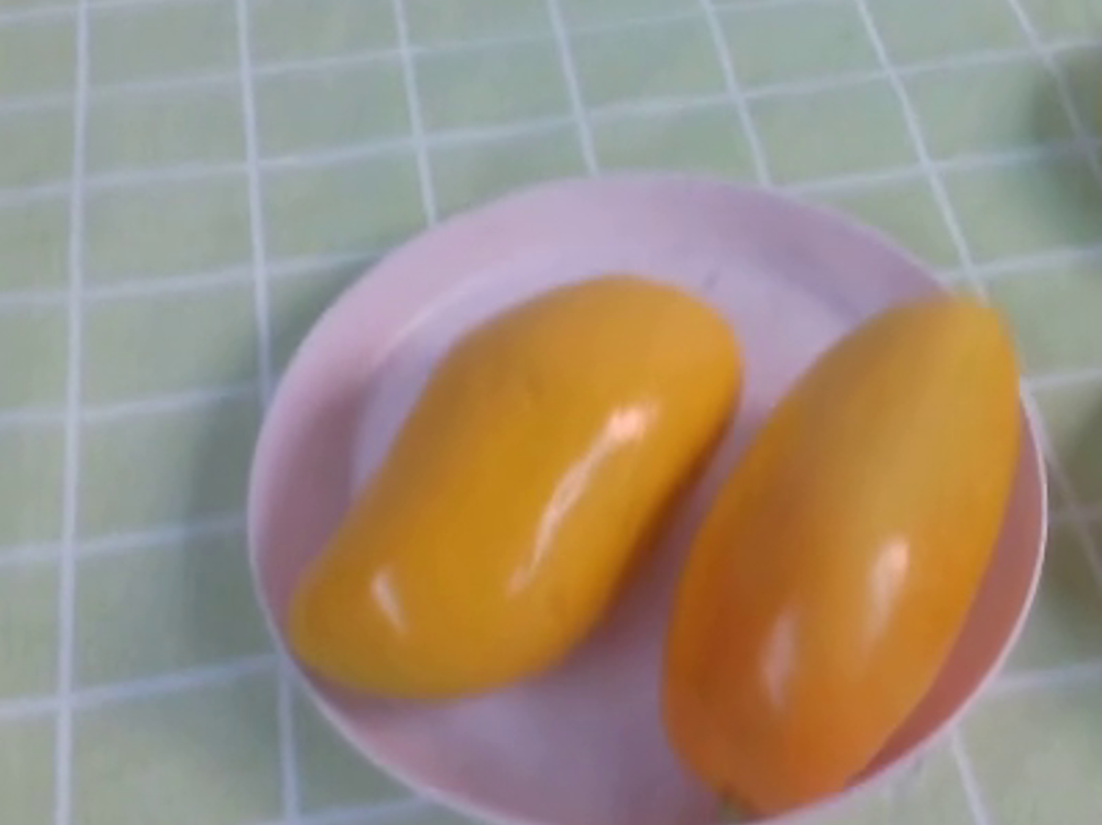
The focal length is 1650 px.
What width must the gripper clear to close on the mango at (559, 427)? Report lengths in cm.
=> 5.6 centimeters
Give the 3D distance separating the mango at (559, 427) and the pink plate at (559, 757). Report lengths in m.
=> 0.072 meters
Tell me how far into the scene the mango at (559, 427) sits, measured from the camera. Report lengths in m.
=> 0.344 meters
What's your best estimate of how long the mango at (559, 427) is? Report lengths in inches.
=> 4.1 inches
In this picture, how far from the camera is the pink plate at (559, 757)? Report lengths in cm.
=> 35.4 centimeters
